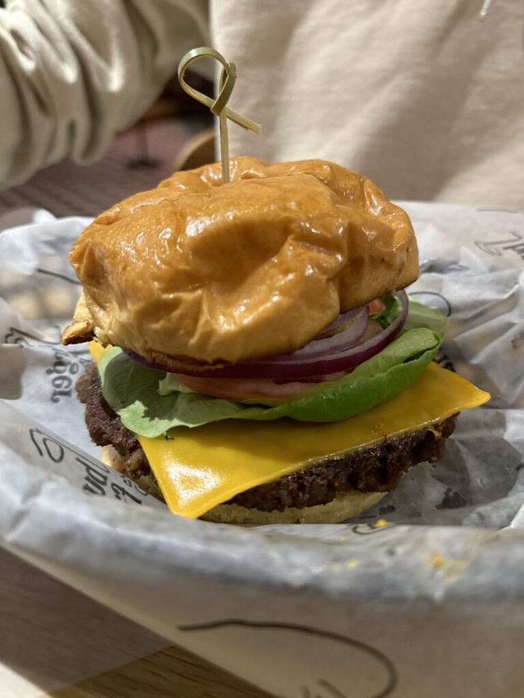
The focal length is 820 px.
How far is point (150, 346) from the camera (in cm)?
22.6
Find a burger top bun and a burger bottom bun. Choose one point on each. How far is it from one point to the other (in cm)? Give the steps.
Burger top bun: at (239, 260), depth ≈ 22.1 cm
Burger bottom bun: at (256, 515), depth ≈ 24.7 cm
Gap across the image ≈ 7.4 cm
Depth gap = 24.7 - 22.1 = 2.6 cm
Straight-line distance = sqrt(gap across the image^2 + depth gap^2) = sqrt(7.4^2 + 2.6^2) = 7.8 cm
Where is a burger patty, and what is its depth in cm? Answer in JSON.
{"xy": [294, 484], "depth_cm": 23.8}
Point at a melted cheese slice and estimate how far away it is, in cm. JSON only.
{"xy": [288, 442], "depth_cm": 24.2}
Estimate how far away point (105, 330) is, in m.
0.237
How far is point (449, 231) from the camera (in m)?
0.334
